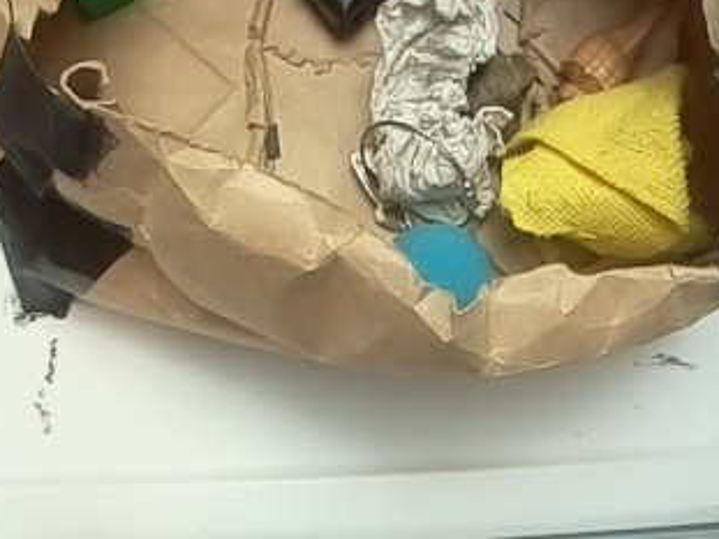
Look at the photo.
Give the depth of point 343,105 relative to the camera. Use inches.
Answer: 12.1 inches
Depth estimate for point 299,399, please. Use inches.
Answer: 11.1 inches
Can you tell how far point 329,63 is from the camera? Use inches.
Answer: 12.2 inches
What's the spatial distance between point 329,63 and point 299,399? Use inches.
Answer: 5.2 inches
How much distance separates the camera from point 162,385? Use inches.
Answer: 11.0 inches
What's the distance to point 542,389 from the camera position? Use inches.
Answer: 11.4 inches
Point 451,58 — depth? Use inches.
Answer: 10.7 inches
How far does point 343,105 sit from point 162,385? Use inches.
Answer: 5.1 inches
